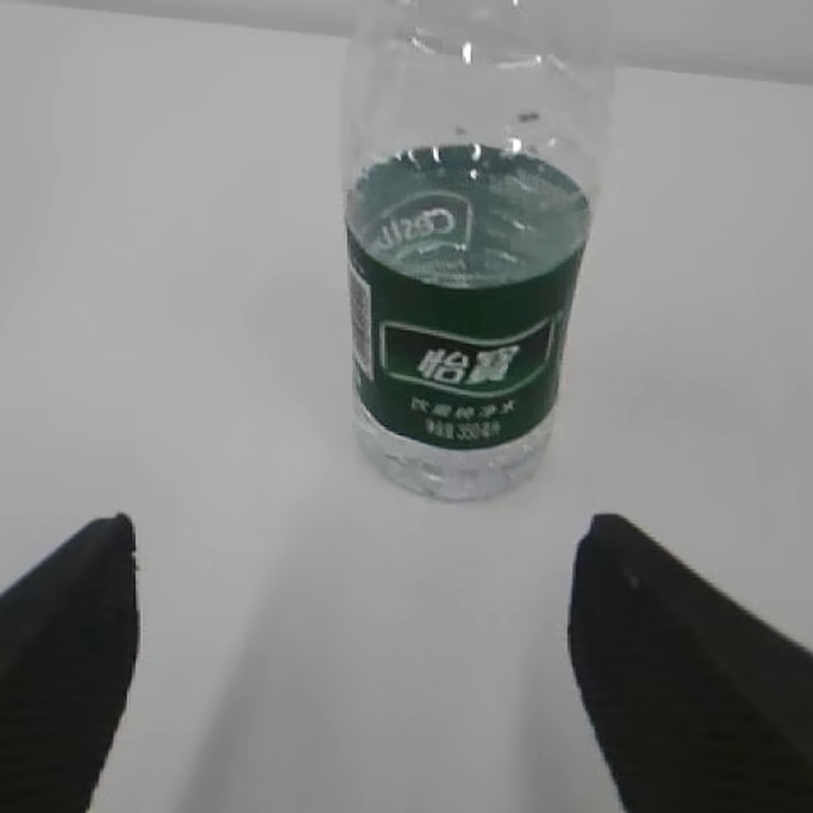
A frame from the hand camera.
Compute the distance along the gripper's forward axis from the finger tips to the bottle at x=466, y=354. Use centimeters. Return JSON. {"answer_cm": 7.6}
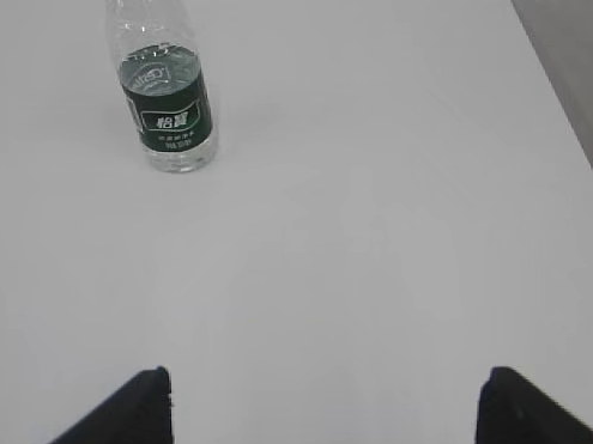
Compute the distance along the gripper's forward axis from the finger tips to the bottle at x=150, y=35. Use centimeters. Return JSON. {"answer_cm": 31.9}
